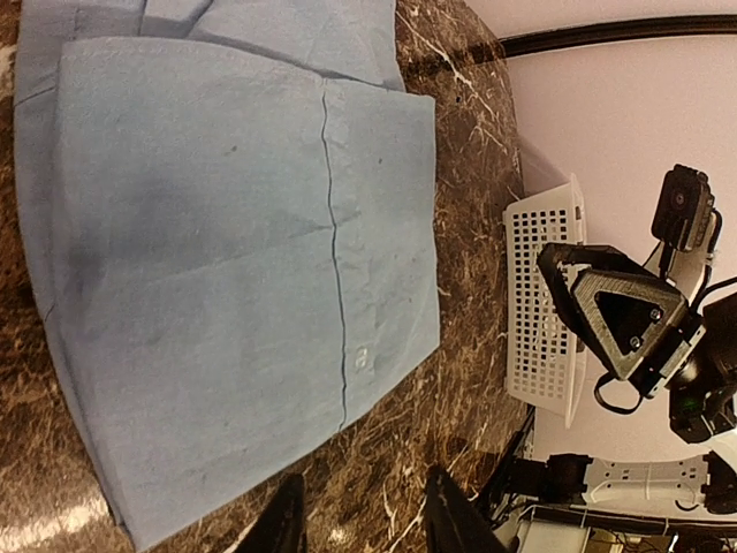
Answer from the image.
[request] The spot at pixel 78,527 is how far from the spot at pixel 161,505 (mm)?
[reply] The vector from the spot at pixel 161,505 to the spot at pixel 78,527 has a length of 40 millimetres.
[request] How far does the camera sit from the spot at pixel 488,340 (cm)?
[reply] Relative to the camera, the spot at pixel 488,340 sits at a depth of 48.1 centimetres.
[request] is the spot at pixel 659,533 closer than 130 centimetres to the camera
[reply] Yes
